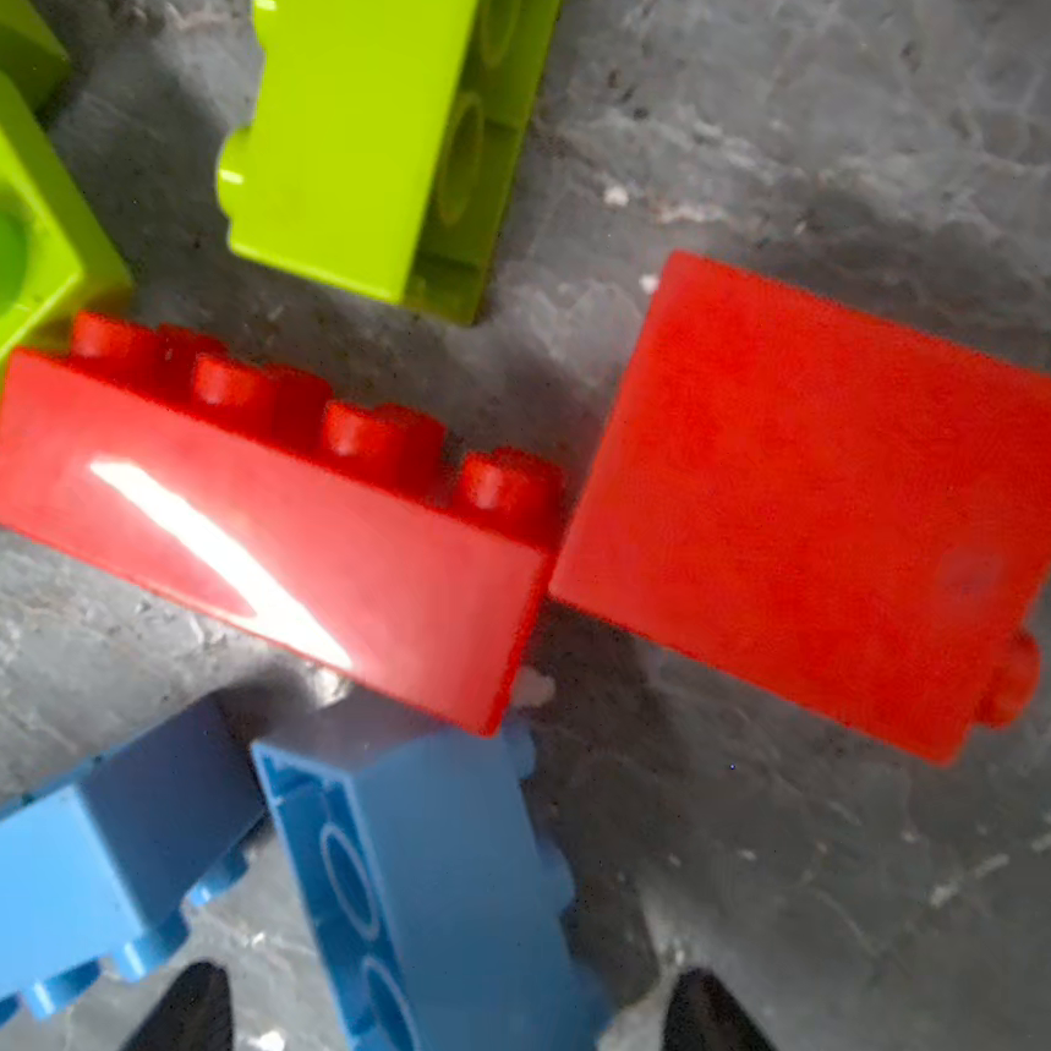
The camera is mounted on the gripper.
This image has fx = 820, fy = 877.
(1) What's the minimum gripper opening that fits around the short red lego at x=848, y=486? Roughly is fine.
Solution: 4 cm
